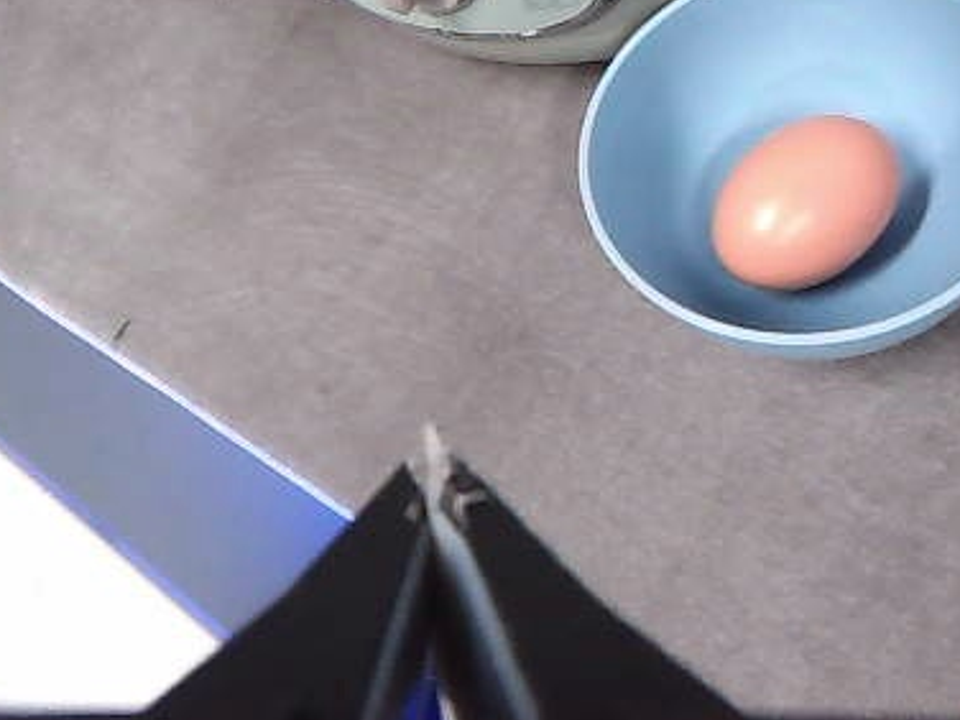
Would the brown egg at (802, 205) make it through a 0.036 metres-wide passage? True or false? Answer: false
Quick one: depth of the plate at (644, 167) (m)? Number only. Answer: 0.352
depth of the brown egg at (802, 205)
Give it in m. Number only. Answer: 0.321
